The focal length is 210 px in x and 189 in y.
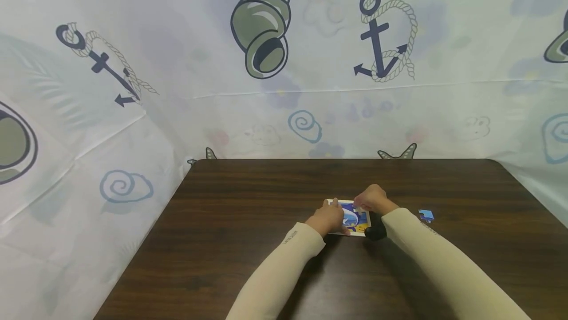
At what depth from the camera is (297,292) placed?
42.6cm

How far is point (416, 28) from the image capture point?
0.456m

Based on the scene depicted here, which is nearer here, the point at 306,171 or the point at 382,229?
the point at 382,229

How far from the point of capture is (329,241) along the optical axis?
50.4cm

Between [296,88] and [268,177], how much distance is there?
312mm

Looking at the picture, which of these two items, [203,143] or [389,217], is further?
[203,143]

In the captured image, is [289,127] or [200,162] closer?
[289,127]

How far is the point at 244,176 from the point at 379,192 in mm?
423

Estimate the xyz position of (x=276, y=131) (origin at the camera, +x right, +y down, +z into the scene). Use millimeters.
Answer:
(-45, -101, 674)

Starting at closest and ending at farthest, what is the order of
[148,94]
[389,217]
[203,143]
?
1. [389,217]
2. [148,94]
3. [203,143]

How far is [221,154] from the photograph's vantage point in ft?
2.509

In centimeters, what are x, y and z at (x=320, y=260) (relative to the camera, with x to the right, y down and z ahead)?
(6.6, 24.5, 47.2)

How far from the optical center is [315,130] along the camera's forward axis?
66.3cm

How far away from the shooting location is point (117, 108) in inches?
18.88

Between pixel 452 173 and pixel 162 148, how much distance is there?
0.862 m

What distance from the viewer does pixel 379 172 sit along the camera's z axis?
68.1 cm

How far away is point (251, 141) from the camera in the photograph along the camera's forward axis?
70.8 centimetres

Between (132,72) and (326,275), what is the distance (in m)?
0.705

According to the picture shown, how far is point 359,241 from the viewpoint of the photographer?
1.648 feet

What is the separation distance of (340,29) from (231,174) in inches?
21.58

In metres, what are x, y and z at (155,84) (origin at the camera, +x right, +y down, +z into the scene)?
(-0.367, -0.228, 0.578)

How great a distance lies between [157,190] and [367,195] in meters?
0.555

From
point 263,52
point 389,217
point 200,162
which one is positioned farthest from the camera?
point 200,162
